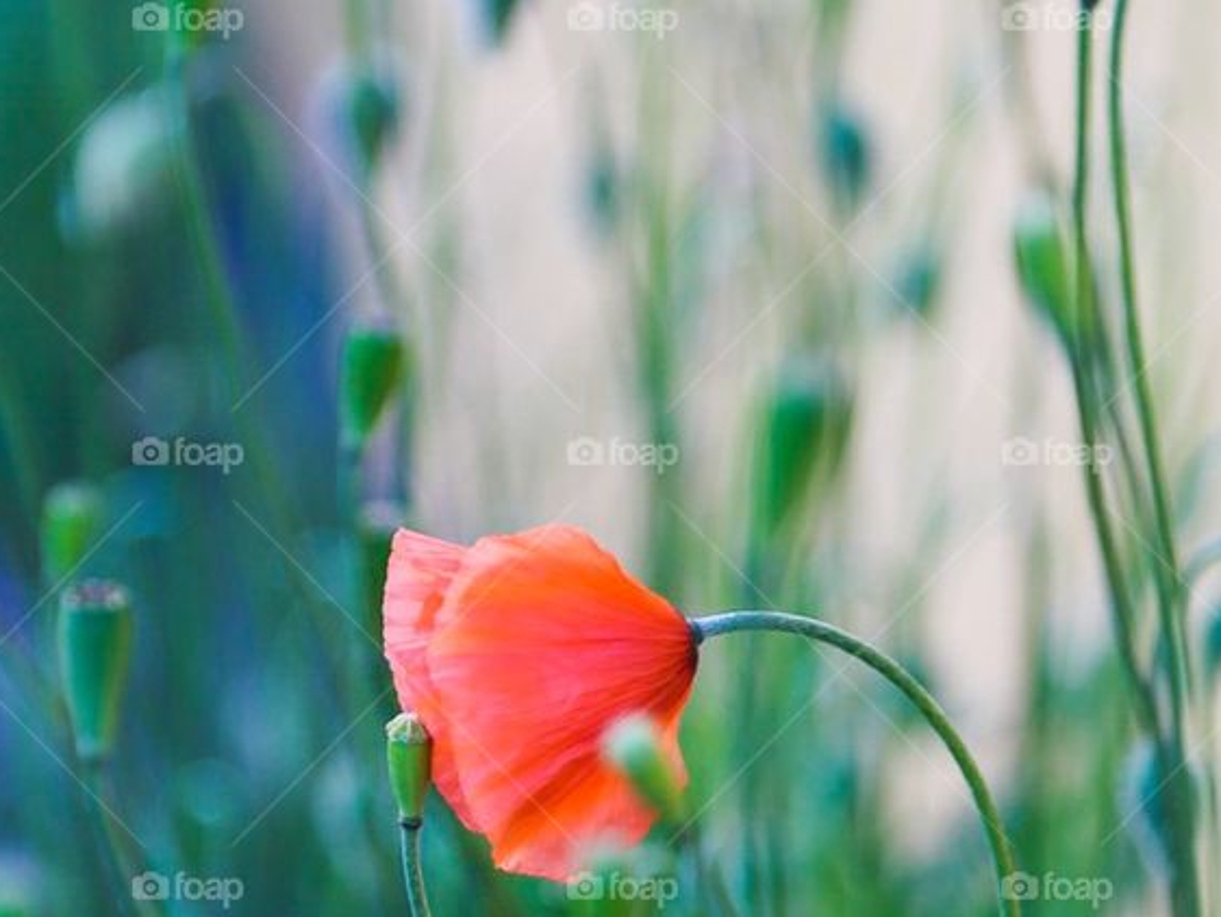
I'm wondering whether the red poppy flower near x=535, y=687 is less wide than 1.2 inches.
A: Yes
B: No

B

